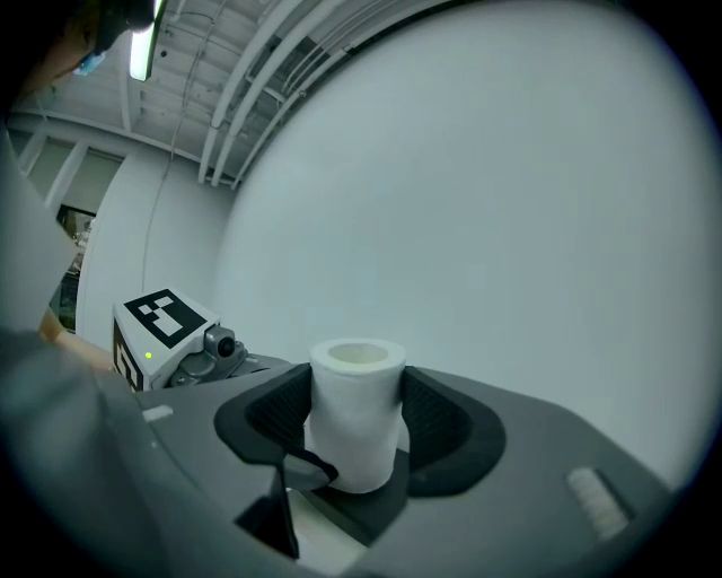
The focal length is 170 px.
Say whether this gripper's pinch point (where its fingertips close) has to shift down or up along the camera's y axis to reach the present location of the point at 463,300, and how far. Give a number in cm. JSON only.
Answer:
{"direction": "up", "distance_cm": 4.1}

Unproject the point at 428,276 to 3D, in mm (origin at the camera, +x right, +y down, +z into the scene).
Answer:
(53, -7, 130)

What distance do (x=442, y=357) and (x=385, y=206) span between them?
0.150 m

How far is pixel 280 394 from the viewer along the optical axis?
0.061 meters

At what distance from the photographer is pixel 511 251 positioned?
9.1 centimetres

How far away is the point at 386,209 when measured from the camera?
0.543ft

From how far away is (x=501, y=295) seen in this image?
0.307 ft

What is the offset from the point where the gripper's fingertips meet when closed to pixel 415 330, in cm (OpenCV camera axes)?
(5.1, -1.6, 2.5)

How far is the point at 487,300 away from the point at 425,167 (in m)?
0.133

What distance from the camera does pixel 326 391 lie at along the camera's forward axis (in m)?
0.082

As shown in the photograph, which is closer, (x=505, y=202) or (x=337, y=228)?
(x=505, y=202)

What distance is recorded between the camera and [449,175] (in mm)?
124

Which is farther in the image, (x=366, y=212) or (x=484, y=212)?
(x=366, y=212)

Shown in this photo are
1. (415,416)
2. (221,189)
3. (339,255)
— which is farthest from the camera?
(221,189)

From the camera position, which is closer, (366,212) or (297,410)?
(297,410)

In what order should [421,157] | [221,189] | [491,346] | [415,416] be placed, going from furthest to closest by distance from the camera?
[221,189]
[421,157]
[491,346]
[415,416]

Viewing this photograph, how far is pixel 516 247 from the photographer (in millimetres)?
89

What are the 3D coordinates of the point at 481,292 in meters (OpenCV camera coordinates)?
(0.082, 0.006, 0.103)

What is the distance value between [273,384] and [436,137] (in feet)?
0.779

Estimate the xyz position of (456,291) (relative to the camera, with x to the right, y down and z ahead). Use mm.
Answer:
(69, 5, 114)

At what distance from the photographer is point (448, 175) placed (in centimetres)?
12.5

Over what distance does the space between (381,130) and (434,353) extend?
28.1 centimetres

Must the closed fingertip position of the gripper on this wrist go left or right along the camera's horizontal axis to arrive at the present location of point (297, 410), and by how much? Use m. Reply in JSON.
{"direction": "left", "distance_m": 0.025}

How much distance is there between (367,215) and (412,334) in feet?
0.436

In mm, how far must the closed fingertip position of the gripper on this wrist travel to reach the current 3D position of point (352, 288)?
90

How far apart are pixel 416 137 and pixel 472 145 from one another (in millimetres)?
68

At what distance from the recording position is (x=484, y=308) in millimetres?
100
